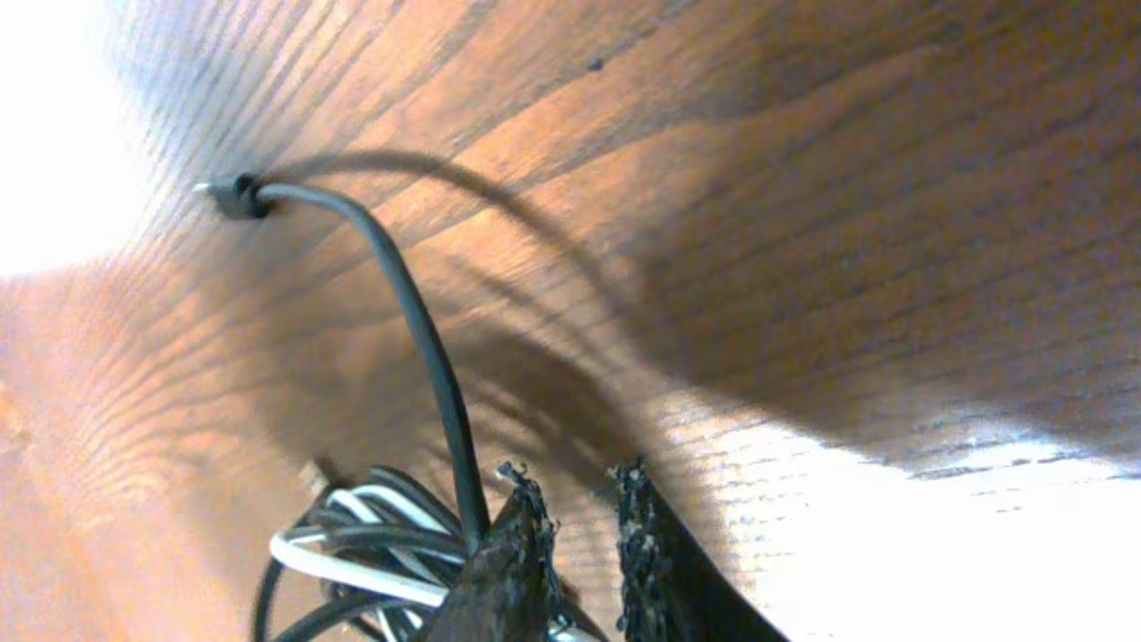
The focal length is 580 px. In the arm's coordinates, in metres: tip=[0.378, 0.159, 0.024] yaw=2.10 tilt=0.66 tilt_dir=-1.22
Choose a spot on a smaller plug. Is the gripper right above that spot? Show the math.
Smaller plug: pixel (232, 193)
Going straight down, the gripper lands at: (661, 448)
Error right in the image ≈ -0.164 m
Error up in the image ≈ 0.041 m
Image right, in the arm's axes = (cos(yaw), sin(yaw)) = (cos(2.10), sin(2.10)) = (-0.505, 0.863)
Image up, in the arm's axes = (-sin(yaw), cos(yaw)) = (-0.863, -0.505)
Move = error right * image right + error up * image up = -0.164 * (-0.505, 0.863) + 0.041 * (-0.863, -0.505) = (0.047, -0.162) m
Goal = tip + move = (0.378, 0.159) + (0.047, -0.162) = (0.425, -0.003) m
Length of the move = sqrt(0.047^2 + (-0.162)^2) = 0.169 m
Lined up (within 0.02 m)? 0.169 >= 0.02, so no
